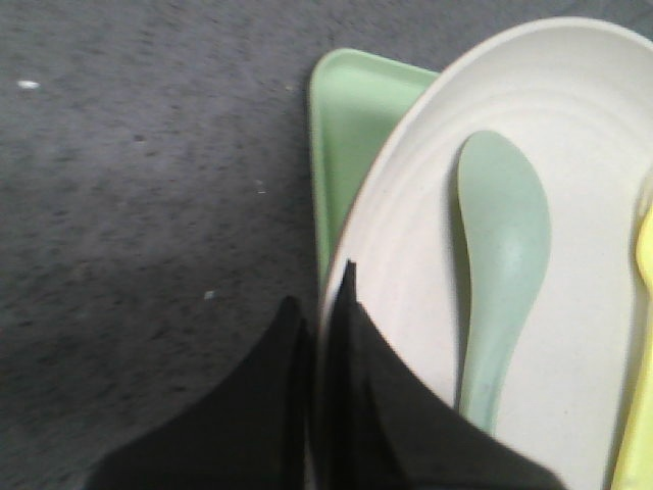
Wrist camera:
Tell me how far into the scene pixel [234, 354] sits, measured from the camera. 0.224 metres
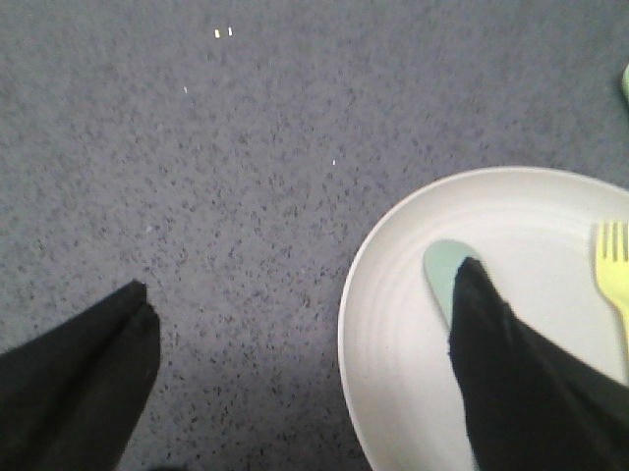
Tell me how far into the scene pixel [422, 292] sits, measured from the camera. 0.279 metres
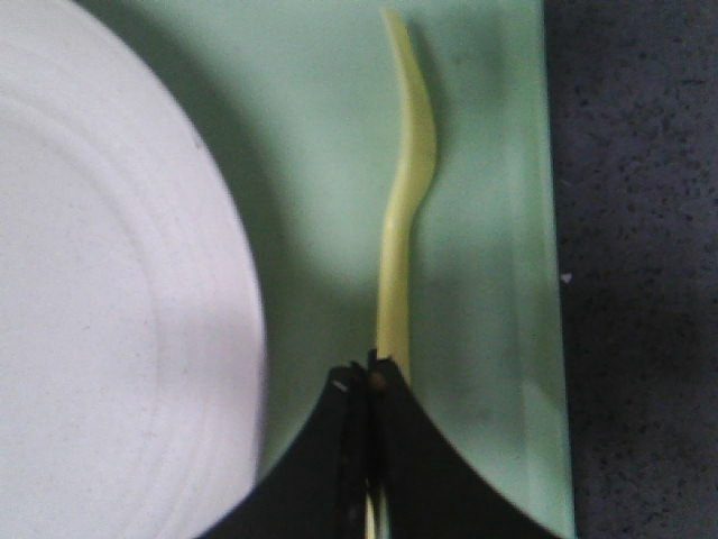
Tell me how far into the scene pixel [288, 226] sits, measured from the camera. 0.164 metres
